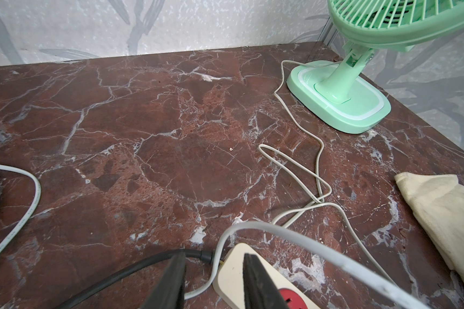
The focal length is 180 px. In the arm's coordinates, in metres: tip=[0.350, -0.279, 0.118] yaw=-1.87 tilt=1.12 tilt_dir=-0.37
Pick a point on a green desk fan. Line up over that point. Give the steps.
Green desk fan: pixel (378, 24)
Going straight down, the gripper lands at: (198, 284)
Gap right in the picture ≈ 0.210 m
Gap up in the picture ≈ 0.257 m
Picture right, in the arm's axes = (cos(yaw), sin(yaw)) = (cos(-1.87), sin(-1.87)) = (-0.295, -0.956)
Picture up, in the arm's axes = (-sin(yaw), cos(yaw)) = (0.956, -0.295)
Move = gap right × picture right + gap up × picture up = 0.210 × (-0.295, -0.956) + 0.257 × (0.956, -0.295) = (0.184, -0.277) m
Goal = tip + move = (0.350, -0.279) + (0.184, -0.277) = (0.534, -0.556) m
Length of the move = √(0.184² + (-0.277)²) = 0.333 m
Lined up before moving (within 0.02 m)? 0.333 ≥ 0.02, so no
